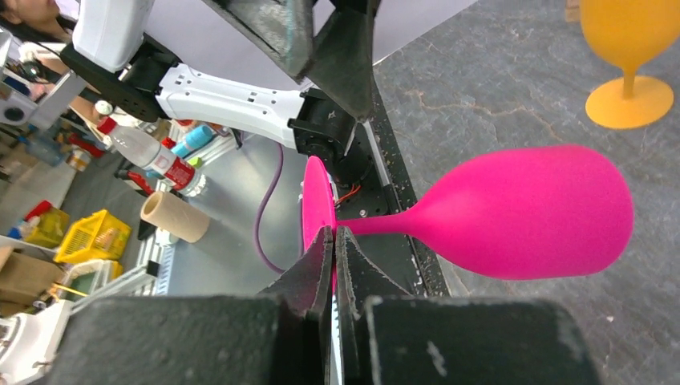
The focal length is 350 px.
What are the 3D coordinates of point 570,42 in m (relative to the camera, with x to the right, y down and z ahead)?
(0.314, -0.204, 0.464)

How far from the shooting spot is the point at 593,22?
0.295 metres

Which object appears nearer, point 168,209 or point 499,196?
point 499,196

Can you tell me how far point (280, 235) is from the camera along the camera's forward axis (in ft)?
1.852

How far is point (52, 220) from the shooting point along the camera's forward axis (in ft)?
10.718

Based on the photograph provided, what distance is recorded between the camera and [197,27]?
0.632m

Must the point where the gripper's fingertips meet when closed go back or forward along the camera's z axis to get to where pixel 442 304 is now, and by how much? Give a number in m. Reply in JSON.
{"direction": "back", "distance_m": 0.116}

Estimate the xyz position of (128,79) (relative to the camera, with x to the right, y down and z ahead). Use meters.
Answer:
(-0.277, -0.152, 0.453)

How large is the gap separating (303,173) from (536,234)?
0.472 meters

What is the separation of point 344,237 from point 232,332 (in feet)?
0.308

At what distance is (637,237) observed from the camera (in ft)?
1.037

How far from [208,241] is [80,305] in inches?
14.27

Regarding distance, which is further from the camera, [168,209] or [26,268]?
[26,268]

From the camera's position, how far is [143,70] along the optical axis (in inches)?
18.21

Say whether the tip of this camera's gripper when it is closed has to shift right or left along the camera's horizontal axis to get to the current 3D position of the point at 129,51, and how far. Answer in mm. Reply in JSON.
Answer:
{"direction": "left", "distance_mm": 246}

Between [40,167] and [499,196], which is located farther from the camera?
[40,167]

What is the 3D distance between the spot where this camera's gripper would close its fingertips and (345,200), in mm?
371

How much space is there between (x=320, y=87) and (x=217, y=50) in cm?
52.5

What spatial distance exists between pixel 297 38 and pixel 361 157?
353 mm

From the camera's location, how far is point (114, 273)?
228.8 centimetres

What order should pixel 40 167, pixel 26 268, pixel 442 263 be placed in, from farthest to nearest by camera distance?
1. pixel 40 167
2. pixel 26 268
3. pixel 442 263

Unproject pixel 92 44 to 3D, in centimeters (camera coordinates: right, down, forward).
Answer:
(-28.4, -17.3, 39.6)

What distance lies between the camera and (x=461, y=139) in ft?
1.564

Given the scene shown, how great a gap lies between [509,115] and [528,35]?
0.152 m

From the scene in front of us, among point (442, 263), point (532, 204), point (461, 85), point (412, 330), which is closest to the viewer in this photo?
point (412, 330)

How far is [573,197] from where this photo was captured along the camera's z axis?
0.579 feet

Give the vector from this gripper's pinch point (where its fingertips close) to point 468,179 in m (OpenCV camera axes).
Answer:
(0.072, -0.025, 0.039)
